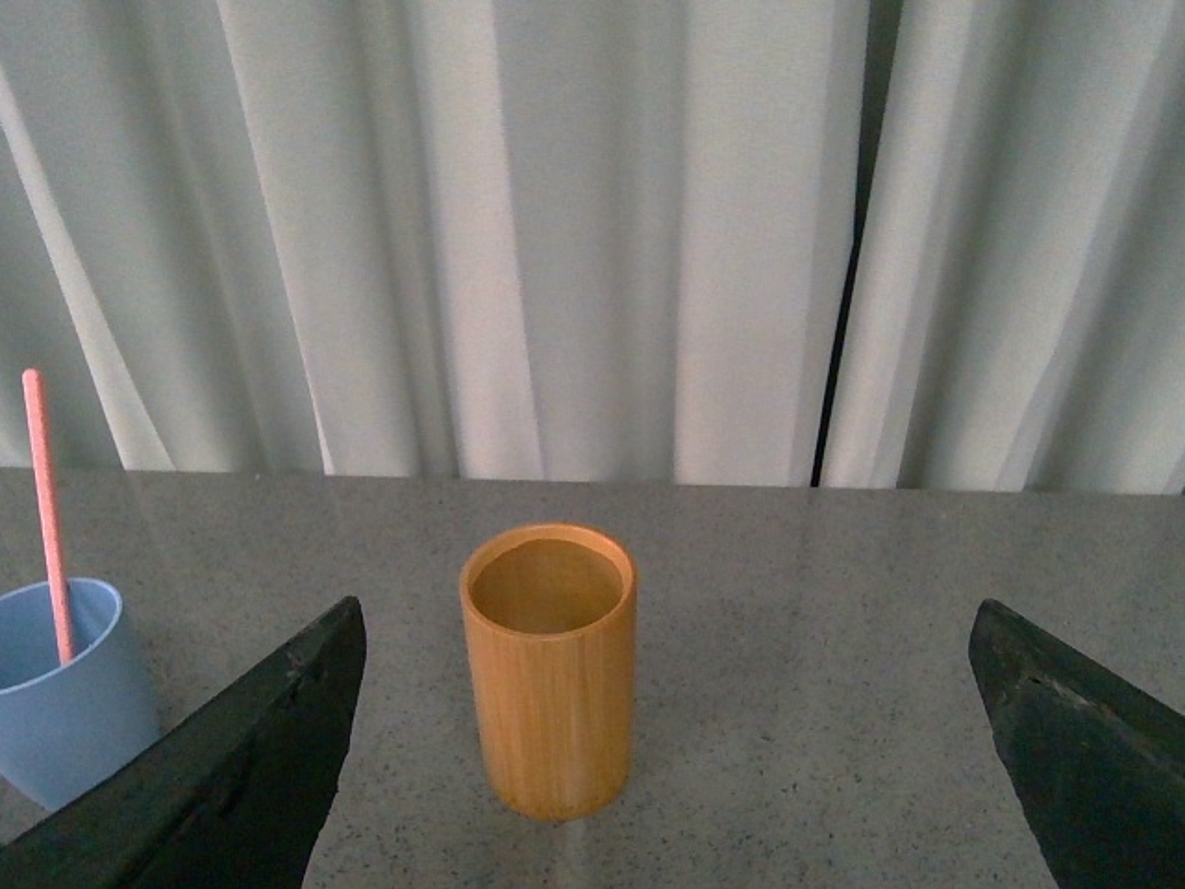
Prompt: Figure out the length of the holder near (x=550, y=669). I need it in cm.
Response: 14.9

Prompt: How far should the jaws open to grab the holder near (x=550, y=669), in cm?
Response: 7.4

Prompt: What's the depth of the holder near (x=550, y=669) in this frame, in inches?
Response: 12.1

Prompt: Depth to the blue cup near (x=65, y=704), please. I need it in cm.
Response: 33.1

